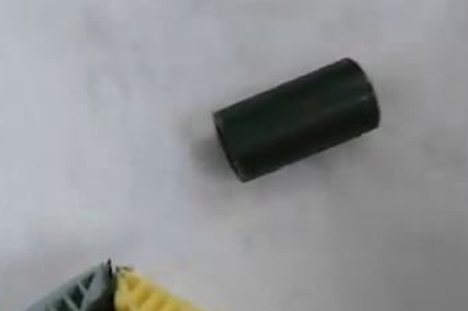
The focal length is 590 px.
The camera is separated from the sleeve by 13.3 centimeters.
A ruler laid along the sleeve would read about 3.6 centimeters.
The true width of the sleeve is 1.8 centimeters.
